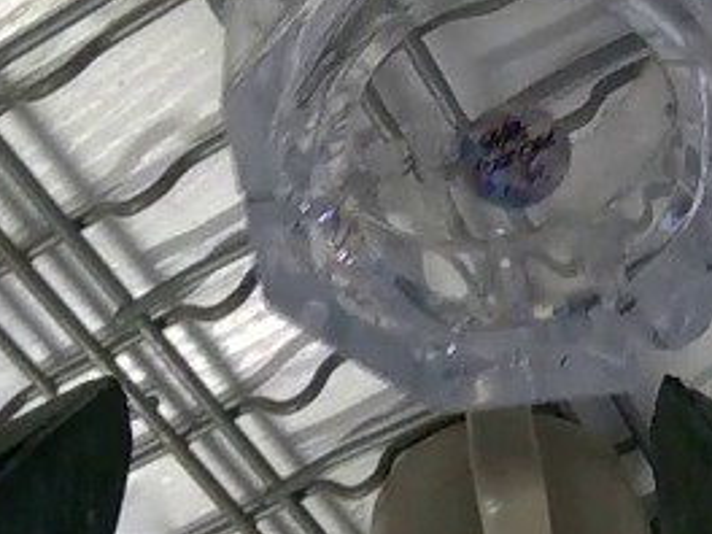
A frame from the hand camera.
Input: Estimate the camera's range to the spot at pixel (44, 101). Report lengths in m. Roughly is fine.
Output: 0.22 m
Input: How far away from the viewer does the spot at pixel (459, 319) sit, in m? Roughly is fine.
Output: 0.13 m
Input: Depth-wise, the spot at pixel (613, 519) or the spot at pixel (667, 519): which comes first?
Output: the spot at pixel (667, 519)
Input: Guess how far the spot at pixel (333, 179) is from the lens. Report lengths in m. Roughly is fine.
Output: 0.12 m
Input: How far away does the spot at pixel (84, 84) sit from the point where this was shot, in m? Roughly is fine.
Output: 0.22 m
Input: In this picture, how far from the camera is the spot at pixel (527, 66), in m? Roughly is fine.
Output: 0.21 m
